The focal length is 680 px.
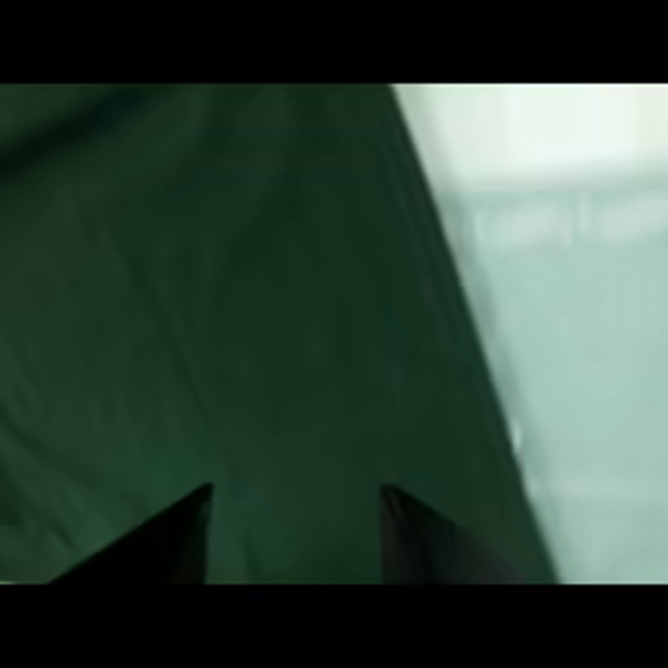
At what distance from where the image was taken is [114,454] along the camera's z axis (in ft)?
1.37

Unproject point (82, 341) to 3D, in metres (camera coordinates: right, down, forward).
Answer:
(-0.122, -0.017, 0.400)

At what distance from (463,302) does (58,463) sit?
0.927 ft

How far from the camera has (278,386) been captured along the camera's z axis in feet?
1.12

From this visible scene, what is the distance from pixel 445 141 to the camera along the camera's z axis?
252 mm

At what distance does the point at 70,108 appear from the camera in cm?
33.2

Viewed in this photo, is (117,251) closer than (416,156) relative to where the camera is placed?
No

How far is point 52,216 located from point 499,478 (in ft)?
0.88

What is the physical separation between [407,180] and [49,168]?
0.20 metres

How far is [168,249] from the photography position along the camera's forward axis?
0.35 m

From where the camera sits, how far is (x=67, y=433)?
426mm

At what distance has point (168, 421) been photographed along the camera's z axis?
38.9 centimetres

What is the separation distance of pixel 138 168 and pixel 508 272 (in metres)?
0.18

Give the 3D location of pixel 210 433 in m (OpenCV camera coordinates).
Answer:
(-0.043, 0.034, 0.372)

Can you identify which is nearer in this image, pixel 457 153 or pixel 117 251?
pixel 457 153

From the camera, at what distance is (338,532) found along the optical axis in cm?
35.9

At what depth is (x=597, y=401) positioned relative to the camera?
26.3 cm

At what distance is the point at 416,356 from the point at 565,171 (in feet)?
0.32

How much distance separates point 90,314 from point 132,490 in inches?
4.36

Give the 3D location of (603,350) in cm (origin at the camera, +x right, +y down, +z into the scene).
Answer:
(11.6, -0.8, 25.4)
